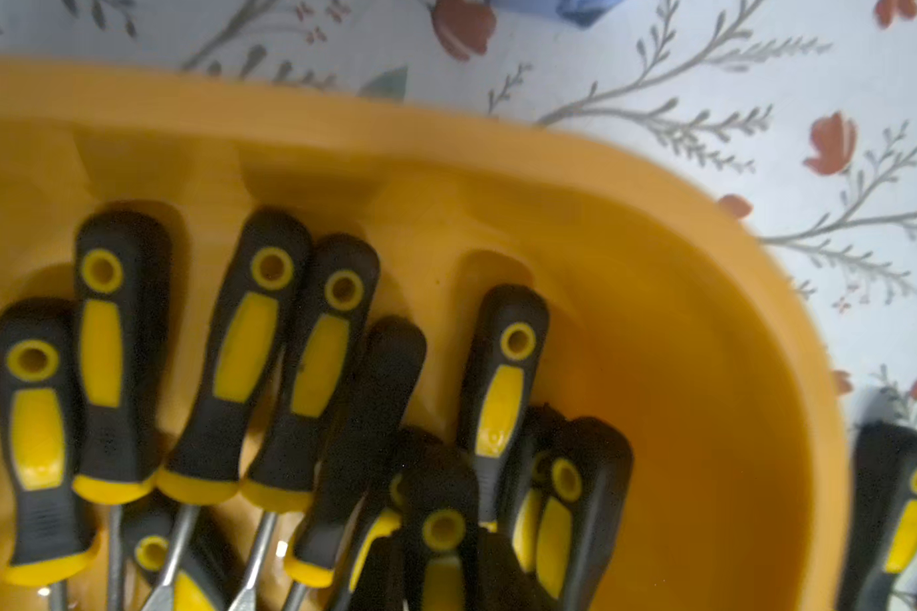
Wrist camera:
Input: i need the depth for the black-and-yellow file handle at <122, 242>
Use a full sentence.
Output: From the lens, the black-and-yellow file handle at <122, 242> is about 9.2 centimeters away.
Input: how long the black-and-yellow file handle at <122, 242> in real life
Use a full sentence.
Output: In real life, the black-and-yellow file handle at <122, 242> is about 6.1 centimeters long.
